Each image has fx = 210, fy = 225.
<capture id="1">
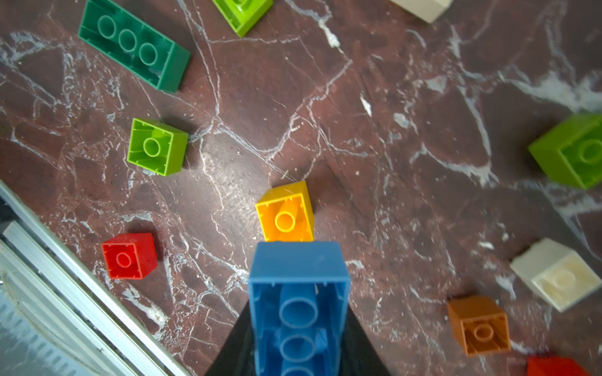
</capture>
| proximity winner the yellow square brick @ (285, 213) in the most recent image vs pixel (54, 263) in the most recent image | The yellow square brick @ (285, 213) in the most recent image |
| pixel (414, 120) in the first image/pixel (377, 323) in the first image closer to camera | Pixel (414, 120) in the first image |
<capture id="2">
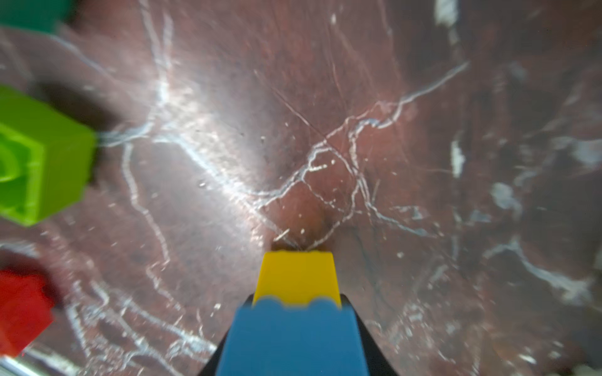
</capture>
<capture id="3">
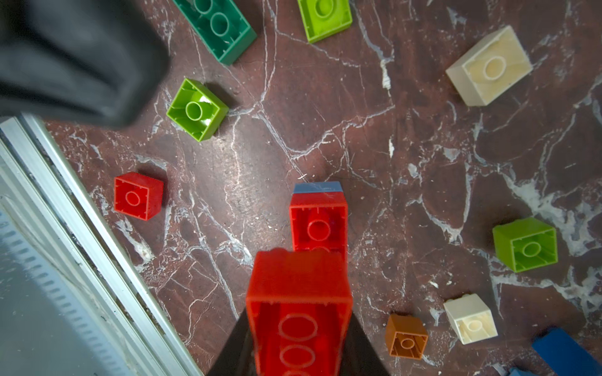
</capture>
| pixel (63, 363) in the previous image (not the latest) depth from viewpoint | 15 cm |
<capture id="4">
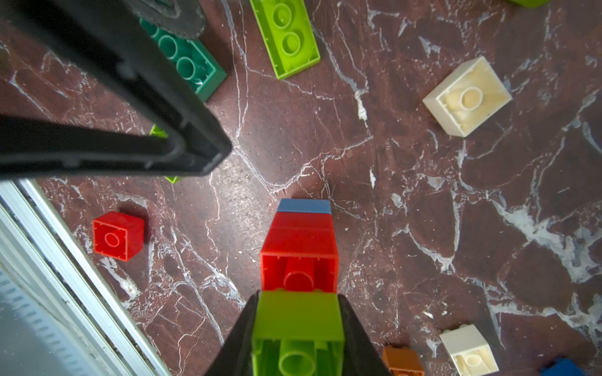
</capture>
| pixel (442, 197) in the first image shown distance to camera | 17 cm |
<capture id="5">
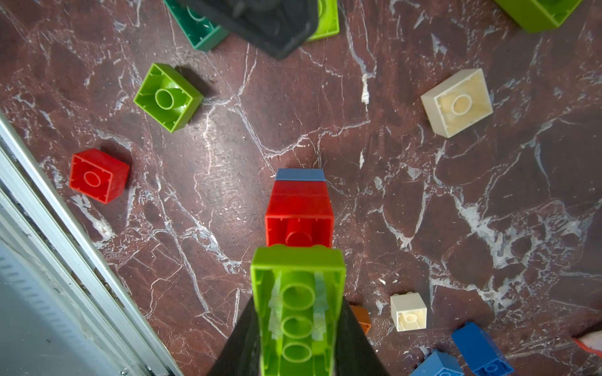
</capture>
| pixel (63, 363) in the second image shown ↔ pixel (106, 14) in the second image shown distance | 21 cm |
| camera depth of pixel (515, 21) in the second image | 7 cm |
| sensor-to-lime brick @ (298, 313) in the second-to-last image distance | 8 cm |
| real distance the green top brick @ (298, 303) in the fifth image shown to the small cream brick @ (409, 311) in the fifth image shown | 21 cm |
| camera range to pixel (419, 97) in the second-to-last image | 15 cm |
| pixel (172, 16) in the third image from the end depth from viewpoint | 16 cm |
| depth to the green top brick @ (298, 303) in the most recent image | 8 cm |
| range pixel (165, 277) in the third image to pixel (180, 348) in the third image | 11 cm |
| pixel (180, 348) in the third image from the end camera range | 28 cm |
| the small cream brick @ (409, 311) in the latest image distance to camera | 23 cm |
